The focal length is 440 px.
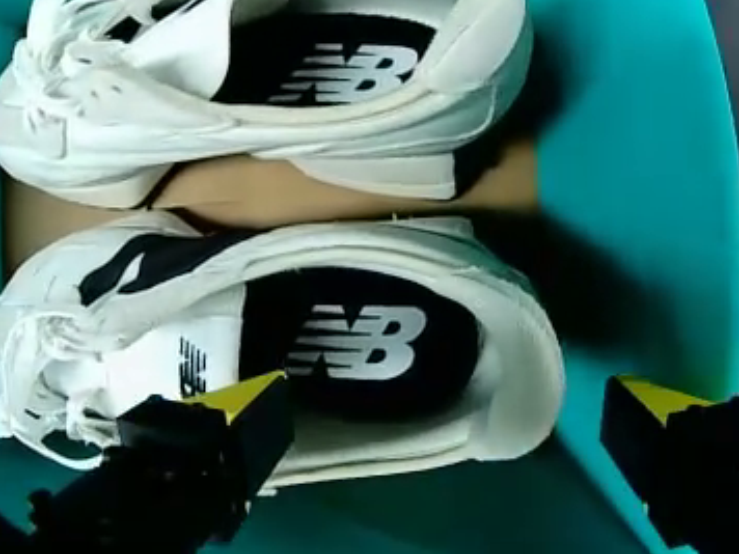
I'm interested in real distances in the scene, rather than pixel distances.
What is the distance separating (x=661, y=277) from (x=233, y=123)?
0.433ft

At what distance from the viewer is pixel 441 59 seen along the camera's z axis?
3.92 inches

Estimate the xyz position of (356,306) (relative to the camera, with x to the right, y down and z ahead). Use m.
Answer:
(-0.005, 0.011, 0.166)

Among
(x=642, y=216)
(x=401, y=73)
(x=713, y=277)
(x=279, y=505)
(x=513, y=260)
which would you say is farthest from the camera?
(x=513, y=260)

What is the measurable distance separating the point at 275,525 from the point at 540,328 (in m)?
0.14

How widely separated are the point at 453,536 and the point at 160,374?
122 millimetres

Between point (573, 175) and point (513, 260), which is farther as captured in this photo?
point (513, 260)

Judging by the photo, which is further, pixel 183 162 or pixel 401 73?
pixel 183 162

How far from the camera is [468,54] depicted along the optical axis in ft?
0.32

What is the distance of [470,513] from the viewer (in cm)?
16.3

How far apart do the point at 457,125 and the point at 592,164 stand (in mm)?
56

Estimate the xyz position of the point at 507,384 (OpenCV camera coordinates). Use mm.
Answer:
(36, 30, 110)

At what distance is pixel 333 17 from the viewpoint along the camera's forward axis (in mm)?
160

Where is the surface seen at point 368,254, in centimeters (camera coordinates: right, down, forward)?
(0.0, -0.6, 11.7)

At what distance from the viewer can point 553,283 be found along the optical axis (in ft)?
0.65

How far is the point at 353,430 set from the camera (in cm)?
14.8

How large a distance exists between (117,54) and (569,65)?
17.2cm

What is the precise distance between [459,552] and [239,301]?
11.8cm

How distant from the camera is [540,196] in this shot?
202 millimetres

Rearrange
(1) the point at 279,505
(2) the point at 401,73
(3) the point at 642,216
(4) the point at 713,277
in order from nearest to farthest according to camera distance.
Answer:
(4) the point at 713,277
(3) the point at 642,216
(2) the point at 401,73
(1) the point at 279,505

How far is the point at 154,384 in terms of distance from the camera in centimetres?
12.9

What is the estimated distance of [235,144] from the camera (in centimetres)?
12.7

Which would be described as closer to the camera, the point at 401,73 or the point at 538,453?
the point at 401,73
